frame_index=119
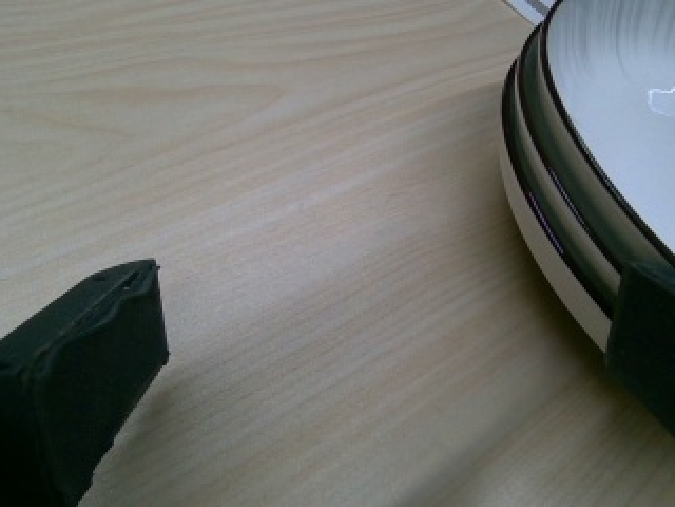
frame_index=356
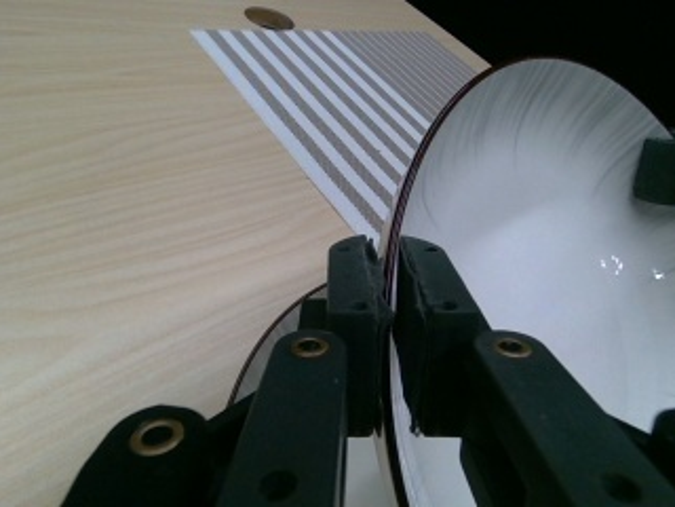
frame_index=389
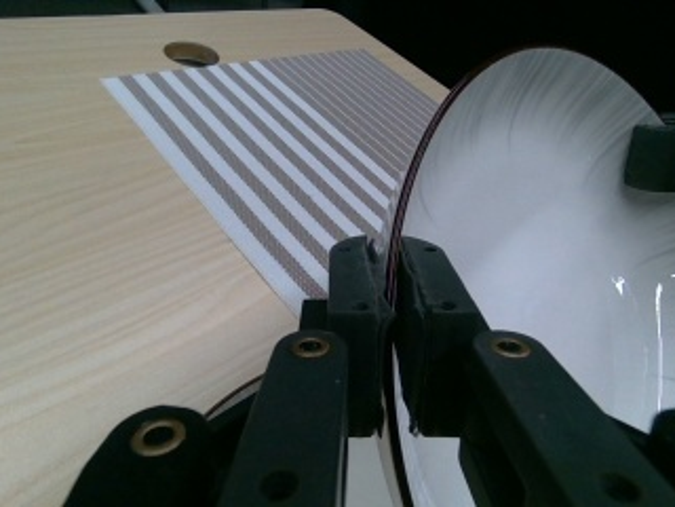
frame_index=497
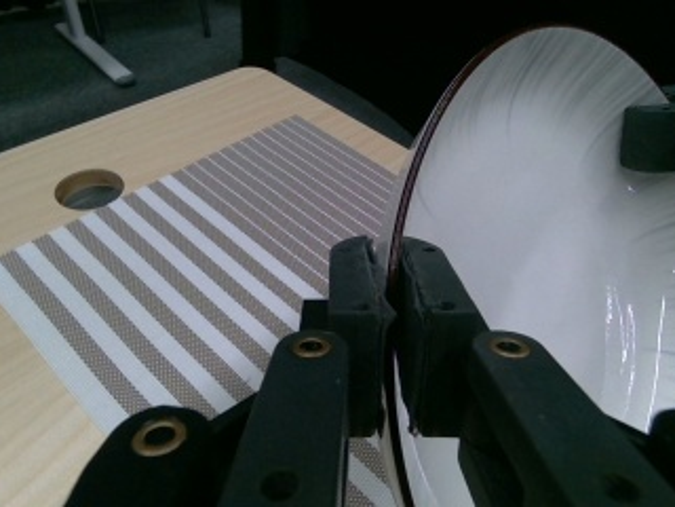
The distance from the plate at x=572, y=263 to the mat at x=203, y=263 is 237 mm.
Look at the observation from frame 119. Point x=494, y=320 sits 131 mm from the camera.
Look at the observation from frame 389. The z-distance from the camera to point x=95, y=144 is 303 mm.
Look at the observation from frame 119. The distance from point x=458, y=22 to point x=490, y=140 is 85 mm.
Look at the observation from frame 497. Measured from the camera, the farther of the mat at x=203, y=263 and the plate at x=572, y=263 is the mat.
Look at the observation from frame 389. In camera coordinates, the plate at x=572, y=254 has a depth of 172 mm.
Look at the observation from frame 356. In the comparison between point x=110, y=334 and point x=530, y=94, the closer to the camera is point x=530, y=94.
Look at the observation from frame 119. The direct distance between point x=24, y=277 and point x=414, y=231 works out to 106 mm.
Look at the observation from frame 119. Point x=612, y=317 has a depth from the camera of 88 mm.
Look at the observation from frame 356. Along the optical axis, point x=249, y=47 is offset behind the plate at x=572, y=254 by 220 mm.
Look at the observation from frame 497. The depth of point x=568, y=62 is 132 mm.
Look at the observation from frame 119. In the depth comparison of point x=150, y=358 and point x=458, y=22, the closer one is point x=150, y=358.
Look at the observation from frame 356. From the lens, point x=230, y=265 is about 235 mm away.
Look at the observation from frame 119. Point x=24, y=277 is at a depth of 111 mm.
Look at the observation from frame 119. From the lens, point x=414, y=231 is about 143 mm away.
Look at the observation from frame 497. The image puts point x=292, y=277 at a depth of 322 mm.
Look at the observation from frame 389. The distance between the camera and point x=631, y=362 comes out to 178 mm.
